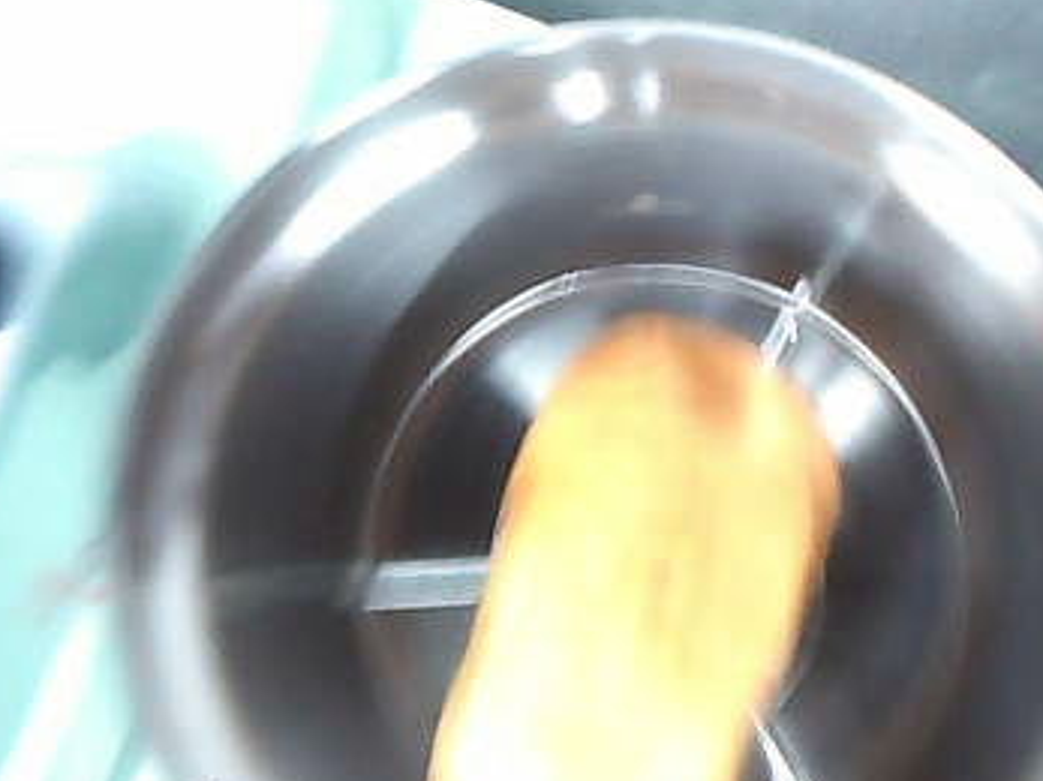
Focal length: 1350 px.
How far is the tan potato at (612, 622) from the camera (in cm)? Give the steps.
True size ≈ 4.7 cm
Opposite edges: (486, 580), (782, 679)
Size in the image = sqrt((782 - 486)^2 + (679 - 580)^2) = 312 px
Depth = focal length * true size / size in the image = 1350 * 4.7 / 312 = 20.3 cm
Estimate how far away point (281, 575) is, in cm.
22.6
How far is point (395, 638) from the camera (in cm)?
24.0
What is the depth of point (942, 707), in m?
0.22
